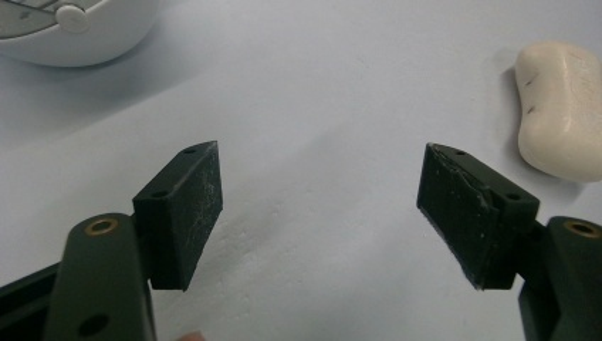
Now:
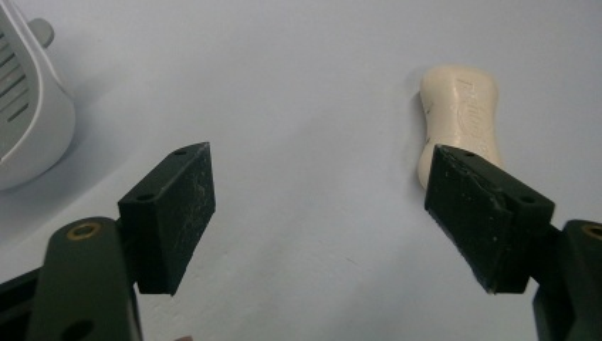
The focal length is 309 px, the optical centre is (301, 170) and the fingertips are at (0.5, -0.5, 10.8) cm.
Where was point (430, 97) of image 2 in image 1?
[534, 68]
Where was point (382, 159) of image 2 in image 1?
[475, 125]
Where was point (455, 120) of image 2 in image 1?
[567, 90]
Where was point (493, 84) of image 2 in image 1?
[600, 64]
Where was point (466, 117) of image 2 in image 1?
[579, 88]
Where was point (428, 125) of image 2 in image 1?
[522, 98]
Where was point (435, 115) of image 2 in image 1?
[539, 85]
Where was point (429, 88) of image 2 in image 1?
[531, 60]
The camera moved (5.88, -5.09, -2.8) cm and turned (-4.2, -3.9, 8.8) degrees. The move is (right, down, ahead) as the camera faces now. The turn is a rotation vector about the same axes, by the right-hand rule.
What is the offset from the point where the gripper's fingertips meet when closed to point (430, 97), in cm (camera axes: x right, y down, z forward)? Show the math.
Same point in image 1: (534, 68)
Lens distortion: small
Without the rotation = (534, 68) rotated by (4.2, 3.9, -8.8) degrees = (555, -4)
Parallax in x = 555 - 430 = 125 px
Pixels from centre = 555 - 301 = 254 px
Depth = (focal length × move right - pixels from centre × move ahead) / parallax = (309 × 5.88 - 254 × (-2.8)) / 125 = (1816.92 - (-711.2)) / 125 = 2528.12 / 125 = 20.2 cm
Right of the camera = (x - centre x) × depth / focal length = (430 - 301) × 20.2 / 309 = 8.4 cm
Down from the camera = (y - centre y) × depth / focal length = (97 - 170) × 20.2 / 309 = -4.8 cm
From the fingertips = (right, down, depth) - fingertips = (8.4, -4.8, 20.2) - (0.5, -0.5, 10.8) = (7.9, -4.3, 9.4) cm
Between the fingers? no
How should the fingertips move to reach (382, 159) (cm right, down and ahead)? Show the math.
Same point in image 1: (475, 125)
Lens distortion: small
Without the rotation = (475, 125) rotated by (4.2, 3.9, -8.8) degrees = (496, 70)
Parallax in x = 496 - 382 = 114 px
Pixels from centre = 496 - 301 = 195 px
Depth = (focal length × move right - pixels from centre × move ahead) / parallax = (309 × 5.88 - 195 × (-2.8)) / 114 = (1816.92 - (-546)) / 114 = 2362.92 / 114 = 20.7 cm
Right of the camera = (x - centre x) × depth / focal length = (382 - 301) × 20.7 / 309 = 5.4 cm
Down from the camera = (y - centre y) × depth / focal length = (159 - 170) × 20.7 / 309 = -0.7 cm
From the fingertips = (right, down, depth) - fingertips = (5.4, -0.7, 20.7) - (0.5, -0.5, 10.8) = (4.9, -0.2, 9.9) cm
Between the fingers? no
